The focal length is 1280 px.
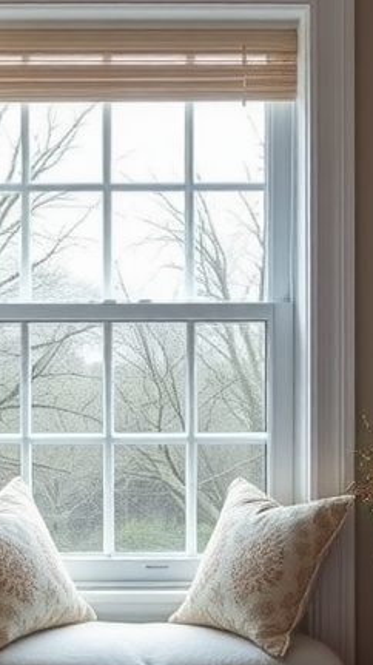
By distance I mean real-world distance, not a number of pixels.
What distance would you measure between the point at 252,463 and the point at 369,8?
1.37 m

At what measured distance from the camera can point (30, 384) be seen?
3.86 meters

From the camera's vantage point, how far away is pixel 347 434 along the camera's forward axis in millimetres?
3698

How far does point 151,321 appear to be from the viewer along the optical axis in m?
3.87

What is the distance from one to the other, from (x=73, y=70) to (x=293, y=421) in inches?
48.5

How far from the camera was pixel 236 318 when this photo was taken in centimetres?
388

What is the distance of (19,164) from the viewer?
3.88 metres

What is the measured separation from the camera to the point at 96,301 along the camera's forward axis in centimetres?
388

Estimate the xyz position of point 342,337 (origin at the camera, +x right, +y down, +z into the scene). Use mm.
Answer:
(448, 15, 3704)

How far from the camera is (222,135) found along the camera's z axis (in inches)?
154

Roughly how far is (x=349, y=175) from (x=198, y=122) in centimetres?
51

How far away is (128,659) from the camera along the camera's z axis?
3.36 meters

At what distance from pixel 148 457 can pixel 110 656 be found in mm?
703

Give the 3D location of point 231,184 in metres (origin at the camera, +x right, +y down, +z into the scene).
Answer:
(0.14, -0.45, 3.91)

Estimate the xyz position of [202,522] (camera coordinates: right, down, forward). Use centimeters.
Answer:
(5, 58, 387)

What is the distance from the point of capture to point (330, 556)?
3.67 metres

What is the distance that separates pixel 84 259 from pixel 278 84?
77 cm

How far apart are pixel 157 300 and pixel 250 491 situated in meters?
0.65
